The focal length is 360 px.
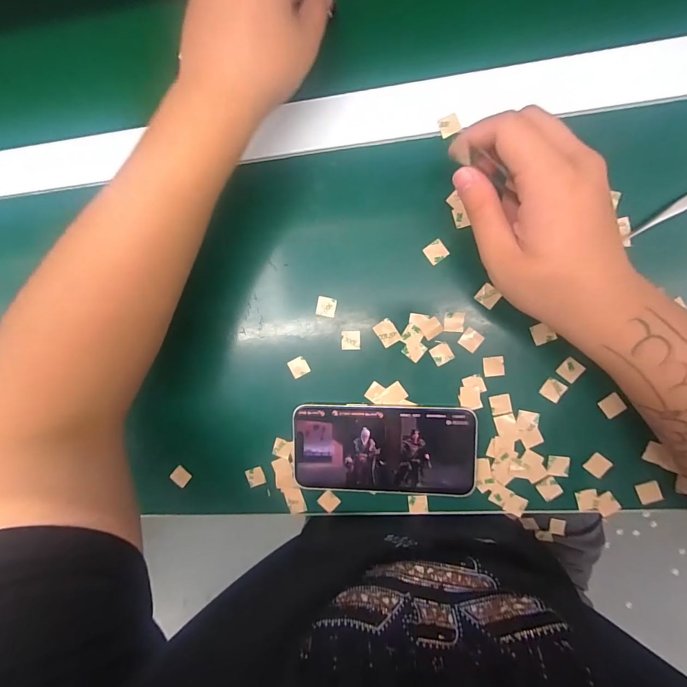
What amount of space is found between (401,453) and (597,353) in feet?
0.493

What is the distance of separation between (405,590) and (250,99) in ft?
1.109

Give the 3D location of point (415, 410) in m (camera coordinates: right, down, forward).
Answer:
(0.057, 0.054, 0.282)

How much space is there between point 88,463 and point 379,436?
0.195 meters

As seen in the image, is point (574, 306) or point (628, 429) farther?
point (628, 429)

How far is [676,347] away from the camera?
0.670 feet

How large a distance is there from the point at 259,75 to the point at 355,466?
0.905ft

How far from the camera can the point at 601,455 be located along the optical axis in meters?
0.274

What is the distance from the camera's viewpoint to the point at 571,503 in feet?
0.912

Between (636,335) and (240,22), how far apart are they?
0.285 m

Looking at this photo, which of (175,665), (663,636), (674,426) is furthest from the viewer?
(663,636)

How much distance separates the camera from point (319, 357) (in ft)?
0.977

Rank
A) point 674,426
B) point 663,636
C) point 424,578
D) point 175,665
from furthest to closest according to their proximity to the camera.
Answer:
point 663,636 → point 424,578 → point 674,426 → point 175,665

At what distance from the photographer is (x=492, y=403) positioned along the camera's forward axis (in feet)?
0.926

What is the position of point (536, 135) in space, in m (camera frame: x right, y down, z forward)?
(0.102, -0.109, 0.196)

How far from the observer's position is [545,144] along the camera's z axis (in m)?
0.193

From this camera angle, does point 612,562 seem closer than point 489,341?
No

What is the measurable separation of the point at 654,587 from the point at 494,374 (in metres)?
1.194

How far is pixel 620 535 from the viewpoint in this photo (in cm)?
98.0

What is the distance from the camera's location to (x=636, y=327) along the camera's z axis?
0.206 m

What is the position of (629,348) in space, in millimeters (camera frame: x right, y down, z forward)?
(165, 4, 209)

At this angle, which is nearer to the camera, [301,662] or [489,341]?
[301,662]

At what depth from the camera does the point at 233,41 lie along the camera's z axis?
20.9 centimetres
